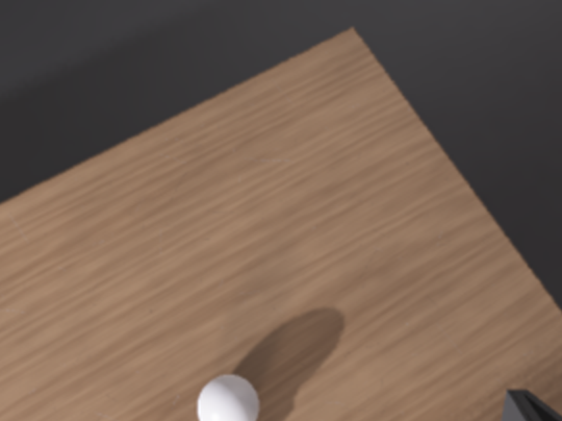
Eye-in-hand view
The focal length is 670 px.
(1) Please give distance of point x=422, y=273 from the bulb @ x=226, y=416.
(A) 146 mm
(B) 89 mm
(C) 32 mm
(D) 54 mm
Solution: (A)
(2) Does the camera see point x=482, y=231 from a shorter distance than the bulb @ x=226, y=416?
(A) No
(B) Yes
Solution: (A)
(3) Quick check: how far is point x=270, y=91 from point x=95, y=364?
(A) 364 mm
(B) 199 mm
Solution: (B)
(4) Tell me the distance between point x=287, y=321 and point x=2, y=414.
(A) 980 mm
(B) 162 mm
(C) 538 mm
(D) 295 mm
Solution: (B)
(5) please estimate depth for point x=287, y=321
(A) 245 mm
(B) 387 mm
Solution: (B)
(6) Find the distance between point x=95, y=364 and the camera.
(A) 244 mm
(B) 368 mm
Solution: (B)
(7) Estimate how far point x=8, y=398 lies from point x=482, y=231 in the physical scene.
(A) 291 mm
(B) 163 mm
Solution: (A)
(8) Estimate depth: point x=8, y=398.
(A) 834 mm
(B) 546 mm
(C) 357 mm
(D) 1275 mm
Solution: (C)
